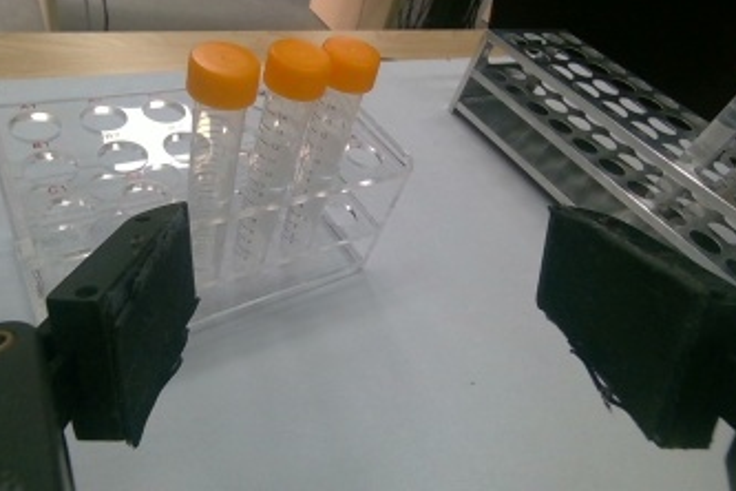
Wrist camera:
Question: Swiping on a touchscreen showing this image from the orange-capped tube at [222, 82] straight over to the smooth matt orange cap at [354, 56], would the swipe go right or left? Answer in JSON.
Answer: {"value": "right"}

Question: If the smooth matt orange cap at [354, 56] and the orange-capped tube traded places, would the orange-capped tube then be on the left or right of the smooth matt orange cap at [354, 56] in the photo? Answer in JSON.
Answer: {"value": "right"}

